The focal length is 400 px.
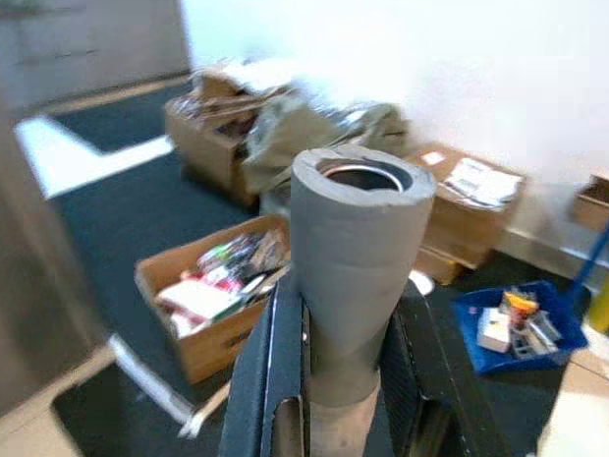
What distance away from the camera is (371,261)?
70mm

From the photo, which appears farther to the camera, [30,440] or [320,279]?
[30,440]

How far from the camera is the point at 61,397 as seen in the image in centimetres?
98.7

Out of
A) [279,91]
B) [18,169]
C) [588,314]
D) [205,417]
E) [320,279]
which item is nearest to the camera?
[320,279]

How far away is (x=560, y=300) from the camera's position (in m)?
1.077

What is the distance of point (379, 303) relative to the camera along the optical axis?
7.7 centimetres

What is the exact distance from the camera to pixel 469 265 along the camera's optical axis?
1.210 meters

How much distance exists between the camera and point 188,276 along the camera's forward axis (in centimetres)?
116.2

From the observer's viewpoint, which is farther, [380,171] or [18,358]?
[18,358]

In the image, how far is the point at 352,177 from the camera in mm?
81

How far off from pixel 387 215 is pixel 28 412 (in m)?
1.197

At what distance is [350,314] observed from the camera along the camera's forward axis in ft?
0.253

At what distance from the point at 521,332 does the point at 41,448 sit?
3.921ft

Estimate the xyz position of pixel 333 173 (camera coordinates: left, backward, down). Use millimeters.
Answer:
(-6, -81, -11)

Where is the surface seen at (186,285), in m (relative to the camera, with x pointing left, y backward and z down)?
(0.328, -1.109, 0.157)

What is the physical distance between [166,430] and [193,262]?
0.445 meters

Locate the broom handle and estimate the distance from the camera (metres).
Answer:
[358, 278], 0.072 metres

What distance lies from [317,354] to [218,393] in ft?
3.307
